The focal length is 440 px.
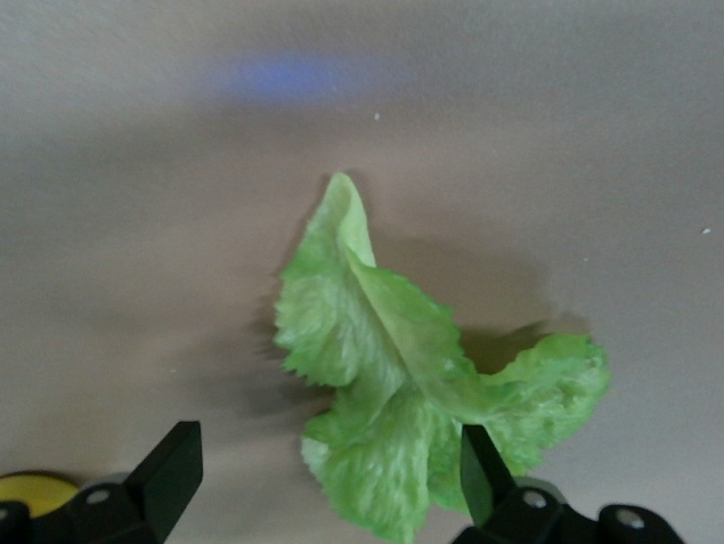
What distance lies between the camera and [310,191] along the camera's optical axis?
131 mm

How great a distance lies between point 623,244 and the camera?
15.7cm

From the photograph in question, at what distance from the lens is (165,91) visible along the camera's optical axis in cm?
11.3

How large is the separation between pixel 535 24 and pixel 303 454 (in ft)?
0.544

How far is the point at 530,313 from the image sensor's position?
6.53 inches

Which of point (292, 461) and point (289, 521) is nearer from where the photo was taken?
point (292, 461)

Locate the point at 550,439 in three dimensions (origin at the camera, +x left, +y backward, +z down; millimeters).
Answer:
(-82, -191, 73)

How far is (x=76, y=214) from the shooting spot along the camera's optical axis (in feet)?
0.410

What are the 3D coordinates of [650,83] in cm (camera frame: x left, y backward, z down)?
(-8.6, -13.0, -5.6)

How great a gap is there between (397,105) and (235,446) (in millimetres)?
144

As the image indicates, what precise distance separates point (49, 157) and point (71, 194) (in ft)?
0.034

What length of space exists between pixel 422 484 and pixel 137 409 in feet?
0.374

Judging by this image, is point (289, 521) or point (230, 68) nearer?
point (230, 68)

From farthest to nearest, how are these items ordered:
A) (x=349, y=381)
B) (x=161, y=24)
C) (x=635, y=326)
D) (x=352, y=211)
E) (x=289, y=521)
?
(x=289, y=521), (x=635, y=326), (x=349, y=381), (x=352, y=211), (x=161, y=24)

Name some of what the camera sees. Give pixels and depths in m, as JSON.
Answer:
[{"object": "yellow squeeze bottle", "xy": [31, 492], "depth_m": 0.164}, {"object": "green lettuce leaf", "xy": [396, 387], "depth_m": 0.159}]

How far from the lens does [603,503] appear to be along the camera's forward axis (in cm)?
24.0

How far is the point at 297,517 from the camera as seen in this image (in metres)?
0.207

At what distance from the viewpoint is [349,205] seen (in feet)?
0.428
